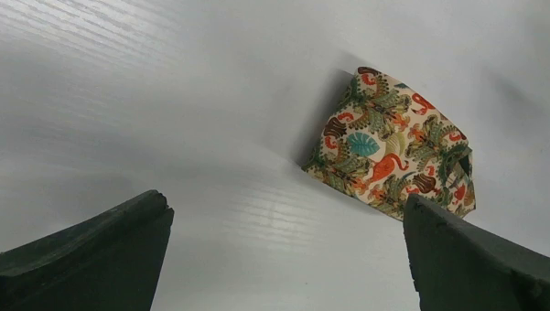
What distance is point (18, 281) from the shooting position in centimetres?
7.3

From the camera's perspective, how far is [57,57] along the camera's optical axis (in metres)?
0.164

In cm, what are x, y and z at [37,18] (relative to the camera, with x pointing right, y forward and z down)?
(-9.2, 15.8, -5.3)

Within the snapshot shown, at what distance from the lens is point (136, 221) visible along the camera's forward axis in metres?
0.122

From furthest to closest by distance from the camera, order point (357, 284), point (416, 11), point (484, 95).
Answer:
point (484, 95) > point (357, 284) > point (416, 11)

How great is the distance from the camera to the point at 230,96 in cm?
20.6

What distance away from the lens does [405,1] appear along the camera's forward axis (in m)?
0.253

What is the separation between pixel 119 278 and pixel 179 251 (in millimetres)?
102

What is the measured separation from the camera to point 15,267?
0.080 meters

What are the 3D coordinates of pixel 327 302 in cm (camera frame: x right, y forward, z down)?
(3.7, 27.8, 10.4)

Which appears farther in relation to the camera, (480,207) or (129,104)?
(480,207)

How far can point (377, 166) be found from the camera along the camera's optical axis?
0.207 meters

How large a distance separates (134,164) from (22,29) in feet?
0.227

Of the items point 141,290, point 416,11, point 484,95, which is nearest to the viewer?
point 141,290

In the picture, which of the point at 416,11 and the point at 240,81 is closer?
the point at 240,81

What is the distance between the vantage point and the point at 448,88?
0.295m

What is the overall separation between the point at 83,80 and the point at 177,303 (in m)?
0.124

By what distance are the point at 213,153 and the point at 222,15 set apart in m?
0.069

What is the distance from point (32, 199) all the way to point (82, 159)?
25 millimetres

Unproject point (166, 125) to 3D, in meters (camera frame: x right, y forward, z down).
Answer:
(-0.052, 0.193, -0.014)

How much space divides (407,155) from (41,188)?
0.175 meters

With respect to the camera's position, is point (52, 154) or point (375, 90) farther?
point (375, 90)

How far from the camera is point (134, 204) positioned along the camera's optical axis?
0.418 ft
